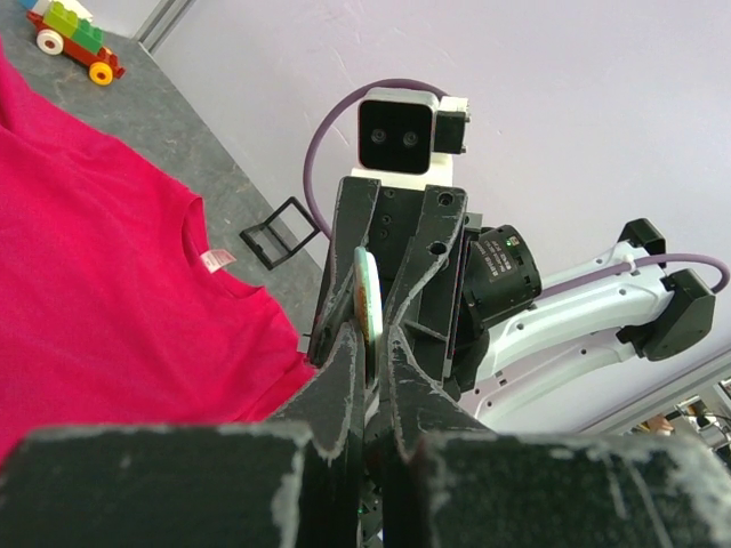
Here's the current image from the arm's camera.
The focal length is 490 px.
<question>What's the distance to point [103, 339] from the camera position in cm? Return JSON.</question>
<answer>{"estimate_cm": 43.5}</answer>
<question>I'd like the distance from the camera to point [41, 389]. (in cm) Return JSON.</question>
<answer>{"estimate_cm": 37.0}</answer>
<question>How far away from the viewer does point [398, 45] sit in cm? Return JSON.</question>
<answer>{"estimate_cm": 78.1}</answer>
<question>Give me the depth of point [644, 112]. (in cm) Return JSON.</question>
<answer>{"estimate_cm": 70.2}</answer>
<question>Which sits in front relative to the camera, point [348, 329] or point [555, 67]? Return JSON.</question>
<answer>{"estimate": "point [348, 329]"}</answer>
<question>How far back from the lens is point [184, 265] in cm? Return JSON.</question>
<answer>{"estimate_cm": 57.1}</answer>
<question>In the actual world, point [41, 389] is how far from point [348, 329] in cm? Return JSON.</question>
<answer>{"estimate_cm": 33.9}</answer>
